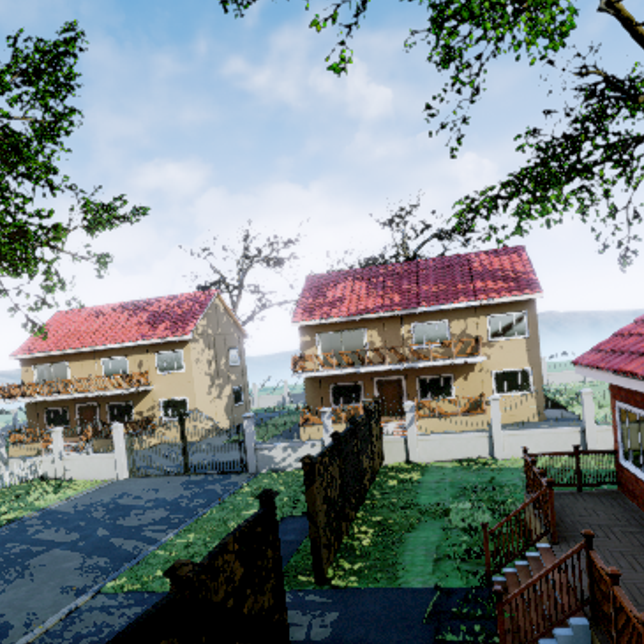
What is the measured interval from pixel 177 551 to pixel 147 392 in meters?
23.1

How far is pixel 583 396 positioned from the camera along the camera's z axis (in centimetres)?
2087

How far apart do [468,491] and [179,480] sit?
39.9 feet

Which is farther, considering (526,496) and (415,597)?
(526,496)

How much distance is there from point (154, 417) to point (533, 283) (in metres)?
23.9

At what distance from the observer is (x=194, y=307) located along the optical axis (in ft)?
123

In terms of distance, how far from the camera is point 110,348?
36.2m

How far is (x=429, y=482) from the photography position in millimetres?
18359

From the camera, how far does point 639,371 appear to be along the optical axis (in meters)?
9.20

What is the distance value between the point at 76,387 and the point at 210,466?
12.8m

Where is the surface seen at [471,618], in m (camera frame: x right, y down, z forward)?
(2.42, 4.86, 8.97)

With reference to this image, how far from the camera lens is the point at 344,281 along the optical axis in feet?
120

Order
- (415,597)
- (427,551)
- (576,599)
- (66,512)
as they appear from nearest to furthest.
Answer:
(576,599) < (415,597) < (427,551) < (66,512)

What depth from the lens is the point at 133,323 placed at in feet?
123

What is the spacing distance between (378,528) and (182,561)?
932 centimetres

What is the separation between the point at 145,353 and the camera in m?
35.7

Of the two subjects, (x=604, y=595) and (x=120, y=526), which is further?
(x=120, y=526)

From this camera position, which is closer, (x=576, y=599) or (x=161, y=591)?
(x=576, y=599)

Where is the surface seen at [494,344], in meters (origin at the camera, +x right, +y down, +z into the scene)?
(9.20, 1.46, 31.38)

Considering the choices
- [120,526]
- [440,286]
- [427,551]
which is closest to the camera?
[427,551]

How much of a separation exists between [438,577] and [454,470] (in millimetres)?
9620

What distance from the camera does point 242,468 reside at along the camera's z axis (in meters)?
23.6

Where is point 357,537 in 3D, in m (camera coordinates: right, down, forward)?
(0.84, 5.38, 13.60)
